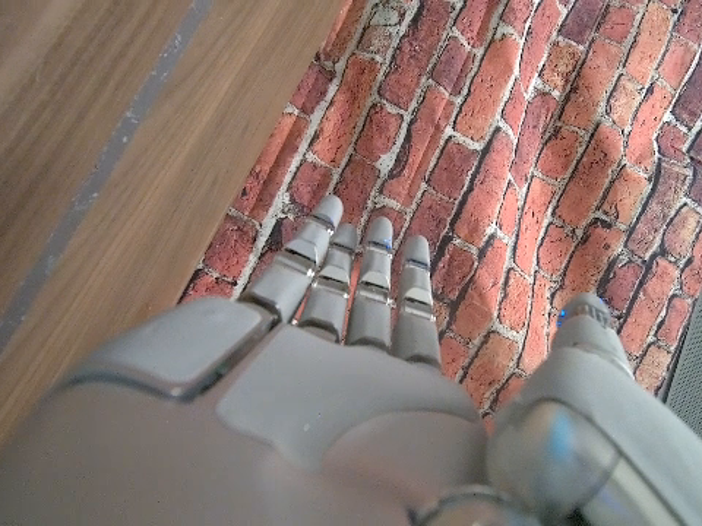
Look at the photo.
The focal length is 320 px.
Tell me the distance from the viewpoint to the spot at pixel (x=399, y=152). Answer: Around 21.7 in.
Is the spot at pixel (x=538, y=216) farther from the camera than the spot at pixel (x=266, y=113), or is it the other way around? Answer: The spot at pixel (x=538, y=216).
So how far is the spot at pixel (x=230, y=138) from the spot at pixel (x=468, y=230)? Answer: Around 14.7 in.
What's the depth of the spot at pixel (x=468, y=230) in this frame? Answer: Around 21.1 in.
camera to the spot at pixel (x=230, y=138) distance pls Answer: Around 17.2 in.
